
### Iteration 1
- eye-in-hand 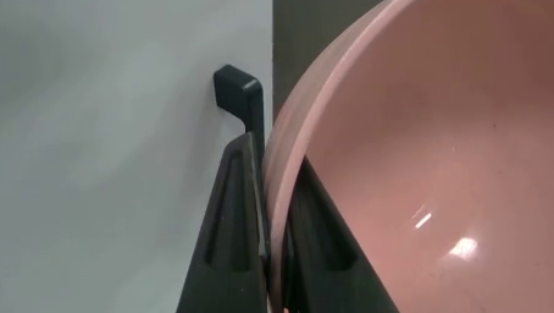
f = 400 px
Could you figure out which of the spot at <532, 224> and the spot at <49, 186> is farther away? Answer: spot at <532, 224>

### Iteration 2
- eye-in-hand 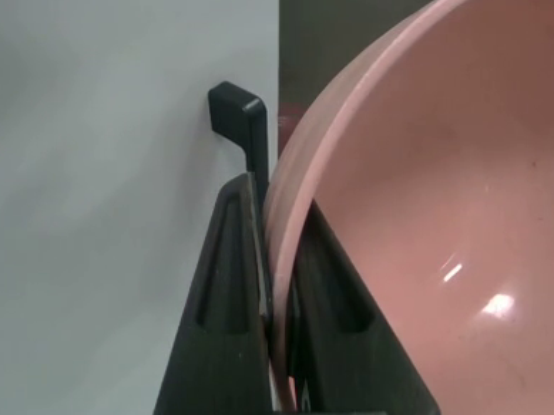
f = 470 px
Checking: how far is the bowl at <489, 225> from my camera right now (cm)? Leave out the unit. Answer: 15.6

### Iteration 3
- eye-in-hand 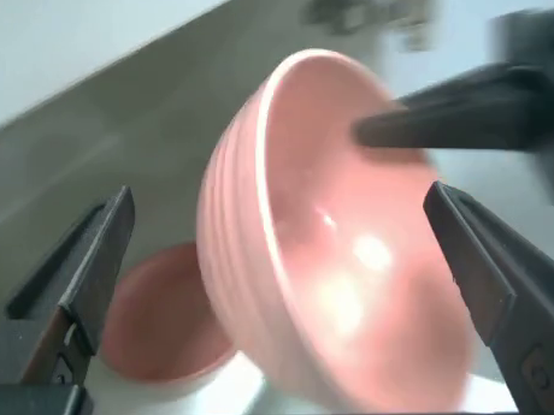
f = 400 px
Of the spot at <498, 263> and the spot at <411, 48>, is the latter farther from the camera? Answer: Yes
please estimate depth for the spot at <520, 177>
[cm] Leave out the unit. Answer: 35.4
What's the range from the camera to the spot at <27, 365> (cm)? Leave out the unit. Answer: 6.5
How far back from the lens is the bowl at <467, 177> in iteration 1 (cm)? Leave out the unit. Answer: 15.7
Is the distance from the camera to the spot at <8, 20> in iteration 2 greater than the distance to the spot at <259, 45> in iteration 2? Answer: No

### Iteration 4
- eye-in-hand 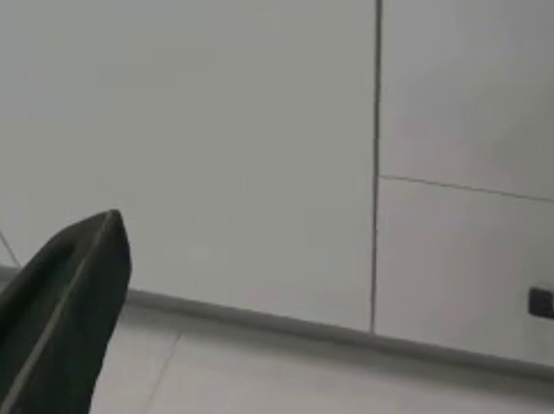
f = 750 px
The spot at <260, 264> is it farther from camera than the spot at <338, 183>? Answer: Yes

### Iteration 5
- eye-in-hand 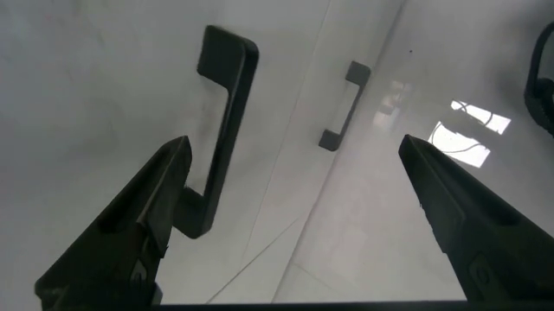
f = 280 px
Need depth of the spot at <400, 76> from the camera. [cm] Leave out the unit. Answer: 45.2
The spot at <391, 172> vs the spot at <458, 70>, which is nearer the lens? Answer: spot at <458, 70>
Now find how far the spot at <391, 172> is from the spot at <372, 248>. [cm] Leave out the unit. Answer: 15.1
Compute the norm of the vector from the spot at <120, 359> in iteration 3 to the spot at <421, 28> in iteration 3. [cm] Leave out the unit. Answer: 36.6
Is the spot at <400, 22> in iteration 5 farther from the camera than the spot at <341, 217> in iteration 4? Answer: No
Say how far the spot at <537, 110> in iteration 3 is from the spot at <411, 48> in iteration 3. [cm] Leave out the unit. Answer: 18.9
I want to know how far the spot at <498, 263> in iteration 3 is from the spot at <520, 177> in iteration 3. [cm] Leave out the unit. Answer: 30.5
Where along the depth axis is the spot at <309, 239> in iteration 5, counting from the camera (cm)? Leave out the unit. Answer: 60.2
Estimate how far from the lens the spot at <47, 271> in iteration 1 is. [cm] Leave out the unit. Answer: 13.7
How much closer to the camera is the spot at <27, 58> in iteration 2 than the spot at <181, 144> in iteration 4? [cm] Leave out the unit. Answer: 47.8
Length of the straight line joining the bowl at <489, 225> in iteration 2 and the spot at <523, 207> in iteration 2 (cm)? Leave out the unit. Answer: 1.2
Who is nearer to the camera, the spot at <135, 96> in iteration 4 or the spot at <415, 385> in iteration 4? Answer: spot at <135, 96> in iteration 4
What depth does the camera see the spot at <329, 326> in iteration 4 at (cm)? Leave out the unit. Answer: 77.4
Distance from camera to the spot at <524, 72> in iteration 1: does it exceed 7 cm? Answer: Yes
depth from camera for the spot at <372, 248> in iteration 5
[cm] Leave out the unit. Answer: 53.3
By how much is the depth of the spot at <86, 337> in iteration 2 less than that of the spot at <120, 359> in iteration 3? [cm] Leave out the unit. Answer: 17.0
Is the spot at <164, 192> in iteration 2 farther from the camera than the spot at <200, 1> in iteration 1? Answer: Yes
